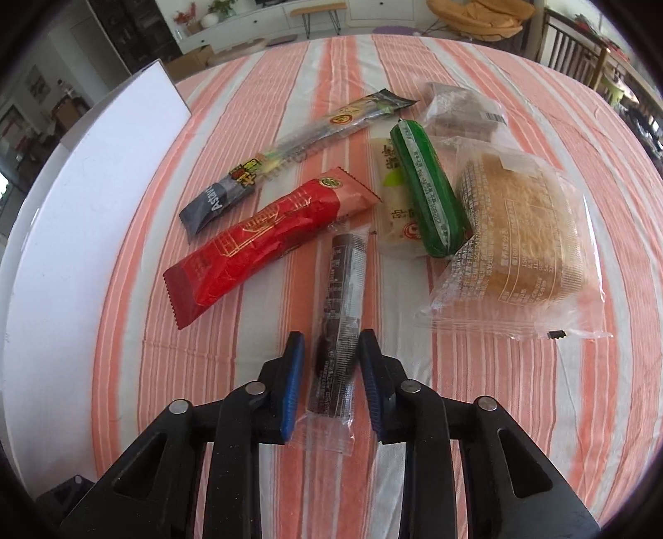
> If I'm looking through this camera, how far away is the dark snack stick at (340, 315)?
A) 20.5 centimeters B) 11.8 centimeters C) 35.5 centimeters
B) 11.8 centimeters
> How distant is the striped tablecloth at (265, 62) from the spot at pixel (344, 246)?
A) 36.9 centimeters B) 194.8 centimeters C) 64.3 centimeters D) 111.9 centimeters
A) 36.9 centimeters
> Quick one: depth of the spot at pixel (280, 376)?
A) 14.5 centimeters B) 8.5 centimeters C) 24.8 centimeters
B) 8.5 centimeters
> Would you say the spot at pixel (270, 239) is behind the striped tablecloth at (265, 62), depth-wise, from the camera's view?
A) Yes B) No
B) No
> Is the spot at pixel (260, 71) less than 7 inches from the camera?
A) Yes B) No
B) No
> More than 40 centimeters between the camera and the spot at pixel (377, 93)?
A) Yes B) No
B) No
